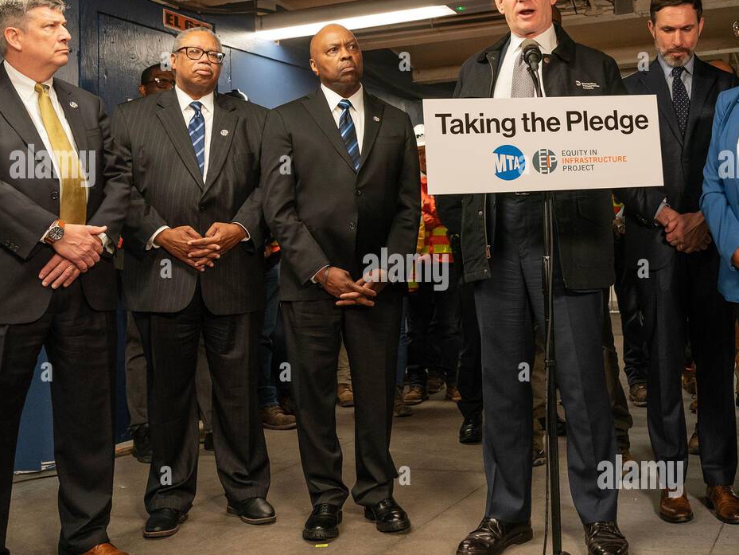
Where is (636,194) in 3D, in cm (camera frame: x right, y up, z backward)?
(102, 31, -344)

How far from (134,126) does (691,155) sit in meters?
2.18

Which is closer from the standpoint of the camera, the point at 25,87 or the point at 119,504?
the point at 25,87

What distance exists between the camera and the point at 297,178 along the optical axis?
3559mm

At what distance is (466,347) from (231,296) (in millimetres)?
1952

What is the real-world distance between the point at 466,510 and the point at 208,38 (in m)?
2.19

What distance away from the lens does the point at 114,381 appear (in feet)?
10.9

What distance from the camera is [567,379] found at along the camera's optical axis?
2969 mm

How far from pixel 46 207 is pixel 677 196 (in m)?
2.26

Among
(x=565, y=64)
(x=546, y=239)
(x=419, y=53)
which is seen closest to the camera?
(x=546, y=239)

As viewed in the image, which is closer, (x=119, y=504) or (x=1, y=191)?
(x=1, y=191)

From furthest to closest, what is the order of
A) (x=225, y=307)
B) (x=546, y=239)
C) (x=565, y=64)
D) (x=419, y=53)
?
1. (x=419, y=53)
2. (x=225, y=307)
3. (x=565, y=64)
4. (x=546, y=239)

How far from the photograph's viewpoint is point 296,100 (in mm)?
3671

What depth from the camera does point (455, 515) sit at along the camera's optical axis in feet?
11.9

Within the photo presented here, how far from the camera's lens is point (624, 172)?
257 centimetres

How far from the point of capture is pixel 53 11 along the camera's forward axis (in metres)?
3.13

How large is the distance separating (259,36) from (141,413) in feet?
12.6

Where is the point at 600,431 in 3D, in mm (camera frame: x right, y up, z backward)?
(762, -508, -2967)

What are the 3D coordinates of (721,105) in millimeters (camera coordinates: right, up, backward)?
(1219, 594, -3135)

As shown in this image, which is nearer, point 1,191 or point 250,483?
point 1,191

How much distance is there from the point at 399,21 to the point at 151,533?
5603 millimetres

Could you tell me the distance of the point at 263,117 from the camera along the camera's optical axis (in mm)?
3888

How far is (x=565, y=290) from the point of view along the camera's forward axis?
2959mm
